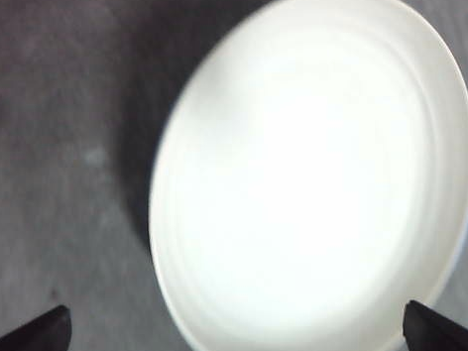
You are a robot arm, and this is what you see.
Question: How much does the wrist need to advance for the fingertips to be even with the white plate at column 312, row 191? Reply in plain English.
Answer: About 13.3 centimeters, forward only.

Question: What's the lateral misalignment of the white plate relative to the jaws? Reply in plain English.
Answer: Around 4.0 centimeters right.

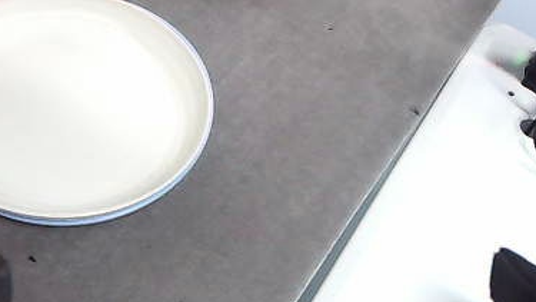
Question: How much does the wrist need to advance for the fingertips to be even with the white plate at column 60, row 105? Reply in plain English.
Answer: About 35.3 centimeters, forward only.

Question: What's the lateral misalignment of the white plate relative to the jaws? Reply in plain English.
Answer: Around 14.6 centimeters left.

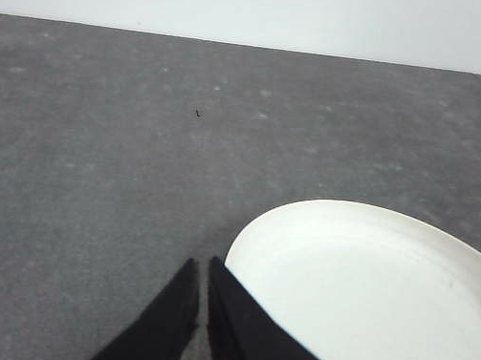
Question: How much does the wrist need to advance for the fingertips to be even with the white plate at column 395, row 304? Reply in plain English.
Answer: About 13.1 centimeters, forward only.

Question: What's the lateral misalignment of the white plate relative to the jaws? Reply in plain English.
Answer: Around 12.4 centimeters right.

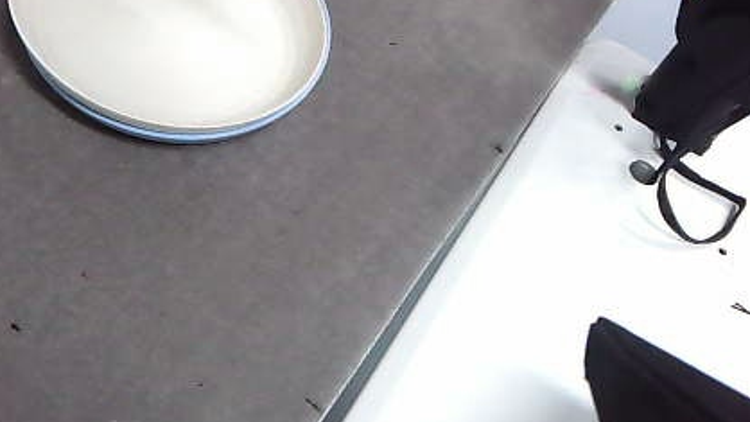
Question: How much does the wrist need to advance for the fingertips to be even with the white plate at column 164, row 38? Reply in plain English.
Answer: About 42.1 centimeters, forward only.

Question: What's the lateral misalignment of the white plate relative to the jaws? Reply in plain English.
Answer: Around 8.3 centimeters left.

